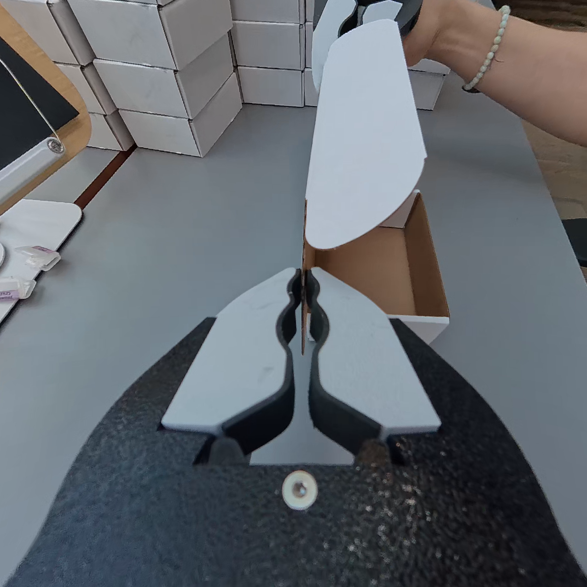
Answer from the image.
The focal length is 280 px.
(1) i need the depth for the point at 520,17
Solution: About 283.8 cm
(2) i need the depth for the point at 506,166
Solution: About 38.9 cm
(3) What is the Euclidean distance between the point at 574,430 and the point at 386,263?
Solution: About 20.0 cm
